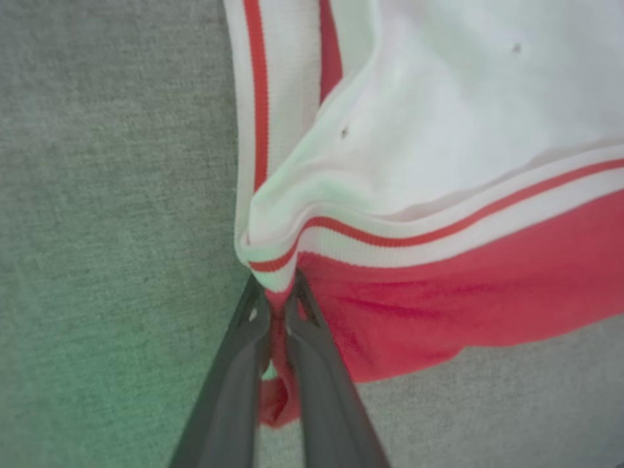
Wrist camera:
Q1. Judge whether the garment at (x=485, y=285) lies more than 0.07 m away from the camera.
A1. yes

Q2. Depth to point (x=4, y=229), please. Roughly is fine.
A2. 7 cm

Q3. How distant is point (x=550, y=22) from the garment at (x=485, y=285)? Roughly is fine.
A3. 8 cm

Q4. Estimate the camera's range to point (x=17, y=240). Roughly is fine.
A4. 7 cm

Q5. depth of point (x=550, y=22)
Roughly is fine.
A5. 10 cm

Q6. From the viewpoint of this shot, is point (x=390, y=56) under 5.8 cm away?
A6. no

